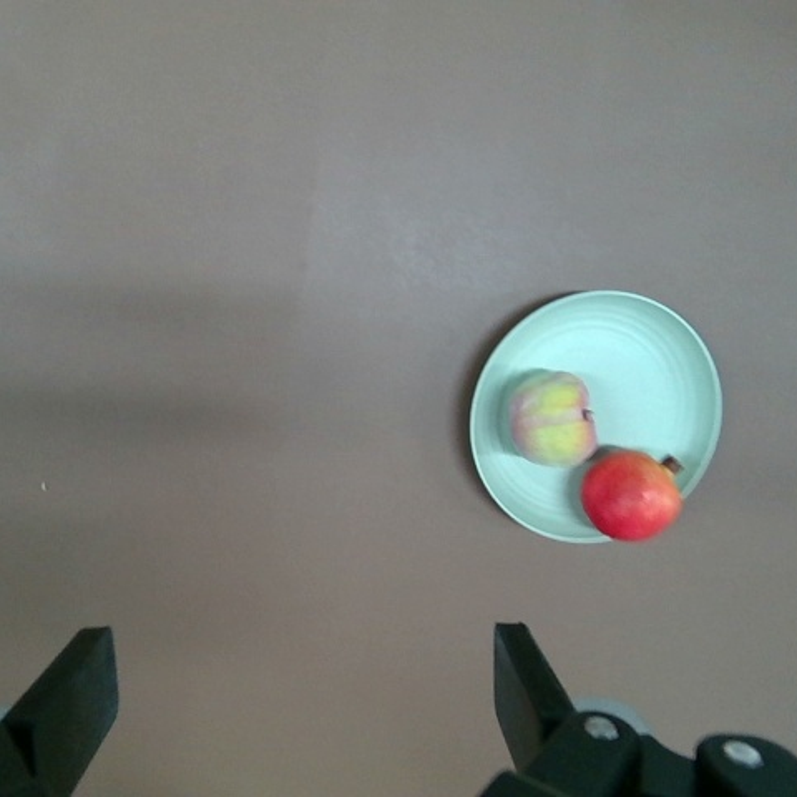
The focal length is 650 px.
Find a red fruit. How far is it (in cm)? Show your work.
Position in the image: (630, 493)
Edge pixels: (581, 495), (679, 495)
Span in pixels = 679 - 581 = 98 px
True span ≈ 7.8 cm
Distance from the camera = focal length × true span / span in pixels = 650 × 7.8 / 98 = 51.7 cm
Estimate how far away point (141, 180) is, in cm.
52.2
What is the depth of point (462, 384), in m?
0.572
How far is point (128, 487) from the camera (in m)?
0.571
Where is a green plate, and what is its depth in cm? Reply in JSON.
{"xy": [648, 369], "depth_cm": 57.6}
